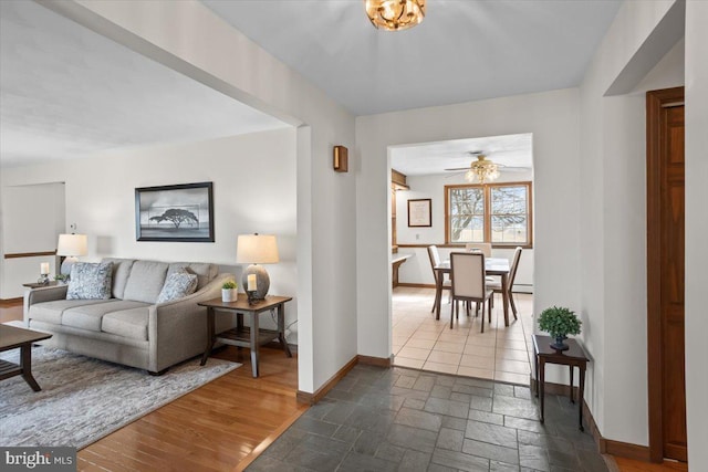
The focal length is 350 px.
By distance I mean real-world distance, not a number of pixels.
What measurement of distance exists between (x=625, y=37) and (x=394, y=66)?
4.11 feet

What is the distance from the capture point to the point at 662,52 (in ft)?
5.15

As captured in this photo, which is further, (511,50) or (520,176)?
(520,176)

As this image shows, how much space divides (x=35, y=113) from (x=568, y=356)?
4884 millimetres

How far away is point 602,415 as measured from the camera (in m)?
2.10

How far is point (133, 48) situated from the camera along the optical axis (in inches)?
59.6

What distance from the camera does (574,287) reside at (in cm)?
276

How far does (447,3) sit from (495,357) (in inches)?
125

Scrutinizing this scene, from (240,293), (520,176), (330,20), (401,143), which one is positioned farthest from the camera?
(520,176)

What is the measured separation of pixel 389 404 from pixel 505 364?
4.62 feet

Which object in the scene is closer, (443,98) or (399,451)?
(399,451)

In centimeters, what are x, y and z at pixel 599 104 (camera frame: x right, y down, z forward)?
(148, -80, 215)

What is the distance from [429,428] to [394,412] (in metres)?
0.29

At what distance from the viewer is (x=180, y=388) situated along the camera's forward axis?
2.94 metres

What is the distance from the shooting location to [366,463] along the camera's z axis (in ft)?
6.55

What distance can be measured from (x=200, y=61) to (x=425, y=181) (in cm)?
648

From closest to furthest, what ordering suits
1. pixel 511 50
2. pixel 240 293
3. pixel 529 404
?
1. pixel 511 50
2. pixel 529 404
3. pixel 240 293

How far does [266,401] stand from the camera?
274 cm

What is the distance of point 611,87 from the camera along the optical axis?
1.94 metres

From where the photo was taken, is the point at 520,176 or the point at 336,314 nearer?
the point at 336,314

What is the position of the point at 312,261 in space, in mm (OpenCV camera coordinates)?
(-314, 192, 2682)

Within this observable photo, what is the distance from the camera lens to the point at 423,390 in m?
2.90

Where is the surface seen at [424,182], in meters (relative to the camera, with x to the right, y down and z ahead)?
(1.54, -1.16, 7.76)
